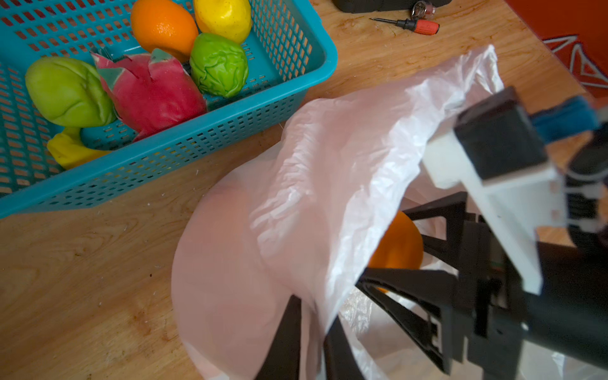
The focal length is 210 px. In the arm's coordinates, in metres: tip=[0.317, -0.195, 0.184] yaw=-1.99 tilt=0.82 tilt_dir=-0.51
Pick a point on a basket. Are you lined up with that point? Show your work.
Basket: pixel (290, 48)
Where the gripper would land if lowered straight down: (307, 306)
Gap right in the picture ≈ -0.011 m
Gap up in the picture ≈ 0.260 m
Picture right, in the arm's axes = (cos(yaw), sin(yaw)) = (cos(-1.99), sin(-1.99)) = (-0.407, -0.913)
Picture up, in the arm's axes = (-sin(yaw), cos(yaw)) = (0.913, -0.407)
Move = gap right × picture right + gap up × picture up = -0.011 × (-0.407, -0.913) + 0.260 × (0.913, -0.407) = (0.242, -0.096) m
New position = tip + move = (0.317, -0.195) + (0.242, -0.096) = (0.559, -0.291) m
Distance to move = √(0.242² + (-0.096)²) = 0.260 m
Lined up (within 0.02 m)? 0.260 ≥ 0.02, so no
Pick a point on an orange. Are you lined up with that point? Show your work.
Orange: pixel (163, 25)
Where the gripper would land if lowered straight down: (307, 306)
Gap right in the picture ≈ -0.164 m
Gap up in the picture ≈ 0.273 m
Picture right, in the arm's axes = (cos(yaw), sin(yaw)) = (cos(-1.99), sin(-1.99)) = (-0.407, -0.913)
Picture up, in the arm's axes = (-sin(yaw), cos(yaw)) = (0.913, -0.407)
Move = gap right × picture right + gap up × picture up = -0.164 × (-0.407, -0.913) + 0.273 × (0.913, -0.407) = (0.316, 0.039) m
New position = tip + move = (0.317, -0.195) + (0.316, 0.039) = (0.633, -0.156) m
Distance to move = √(0.316² + 0.039²) = 0.318 m
Lined up (within 0.02 m)? 0.318 ≥ 0.02, so no
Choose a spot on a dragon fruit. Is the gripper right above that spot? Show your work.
Dragon fruit: pixel (153, 91)
Where the gripper would land if lowered straight down: (307, 306)
Gap right in the picture ≈ -0.141 m
Gap up in the picture ≈ 0.165 m
Picture right, in the arm's axes = (cos(yaw), sin(yaw)) = (cos(-1.99), sin(-1.99)) = (-0.407, -0.913)
Picture up, in the arm's axes = (-sin(yaw), cos(yaw)) = (0.913, -0.407)
Move = gap right × picture right + gap up × picture up = -0.141 × (-0.407, -0.913) + 0.165 × (0.913, -0.407) = (0.208, 0.062) m
New position = tip + move = (0.317, -0.195) + (0.208, 0.062) = (0.525, -0.133) m
Distance to move = √(0.208² + 0.062²) = 0.217 m
Lined up (within 0.02 m)? 0.217 ≥ 0.02, so no
